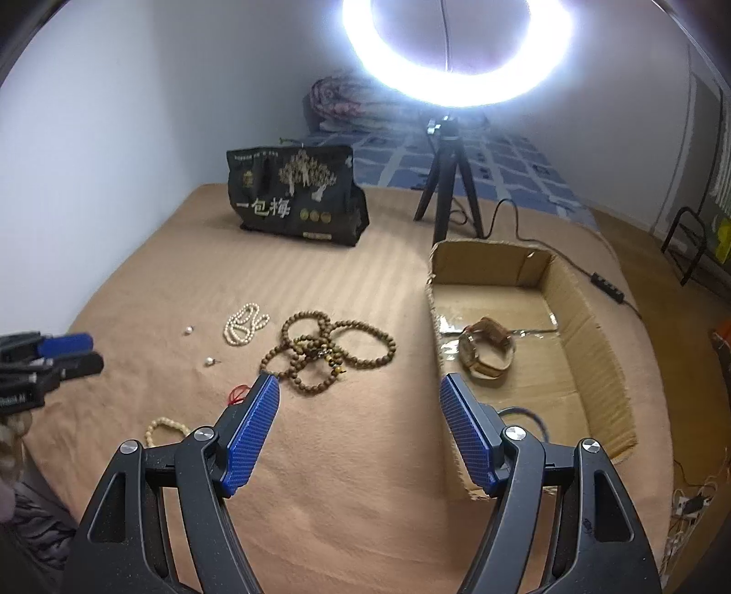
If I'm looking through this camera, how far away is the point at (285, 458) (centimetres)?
20.9
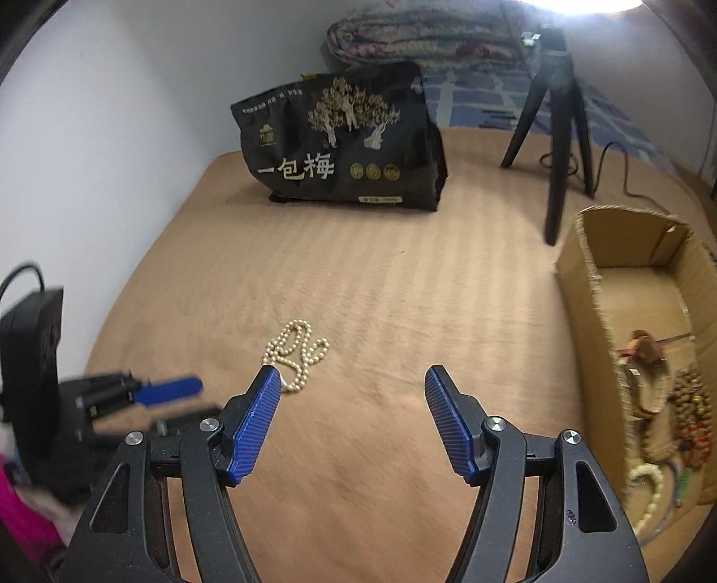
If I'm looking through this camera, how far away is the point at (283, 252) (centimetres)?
28.2
